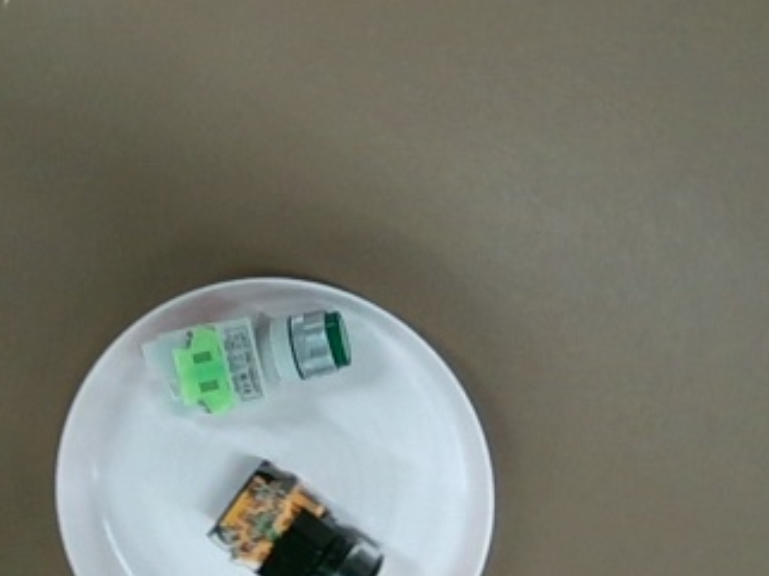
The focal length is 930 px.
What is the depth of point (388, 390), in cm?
39.2
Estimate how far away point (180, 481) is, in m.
0.405
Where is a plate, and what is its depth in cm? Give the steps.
Position in the image: (380, 436)
Edge pixels: (58, 493), (493, 493)
Size in the image = 493 - 58 = 435 px
Physical size ≈ 18.5 cm
Distance from the camera = focal length * physical size / size in the image = 930 * 18.5 / 435 = 39.6 cm
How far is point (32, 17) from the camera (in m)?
0.397
